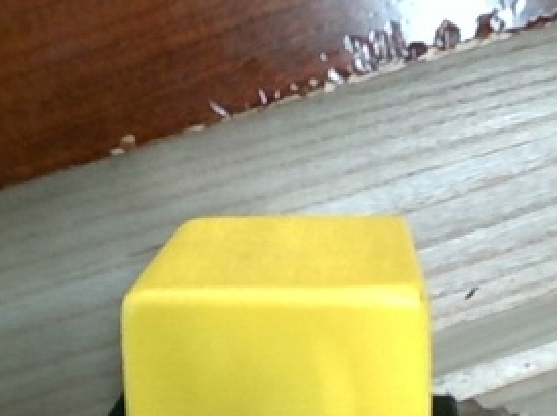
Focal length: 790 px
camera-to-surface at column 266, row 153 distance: 10.5 inches
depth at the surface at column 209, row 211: 10.6 inches
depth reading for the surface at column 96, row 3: 6.7 inches
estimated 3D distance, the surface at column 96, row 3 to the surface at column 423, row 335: 3.9 inches
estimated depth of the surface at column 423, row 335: 5.2 inches
